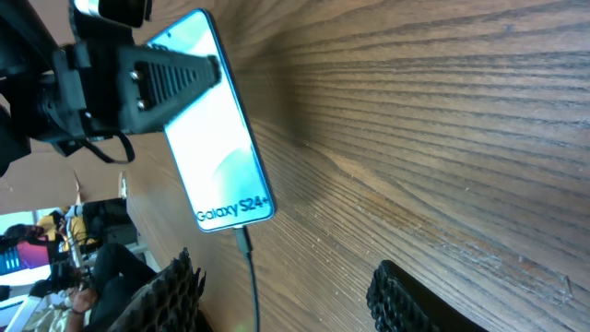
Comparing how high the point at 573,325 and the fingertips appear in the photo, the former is lower.
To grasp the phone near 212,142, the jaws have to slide left.
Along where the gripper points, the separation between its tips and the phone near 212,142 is 14 centimetres.
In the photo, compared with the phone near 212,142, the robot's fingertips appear lower.
